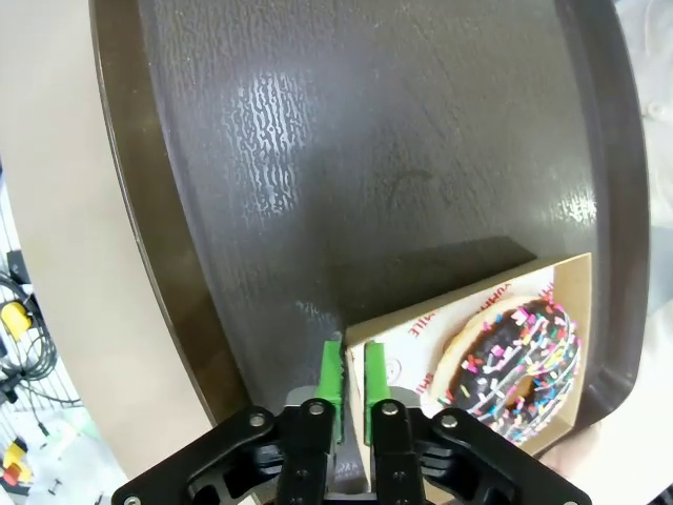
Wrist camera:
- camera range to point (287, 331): 20.6 cm
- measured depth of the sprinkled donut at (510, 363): 15.9 cm
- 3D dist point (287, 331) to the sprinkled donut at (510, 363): 11.7 cm
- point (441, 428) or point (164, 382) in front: Point (441, 428)
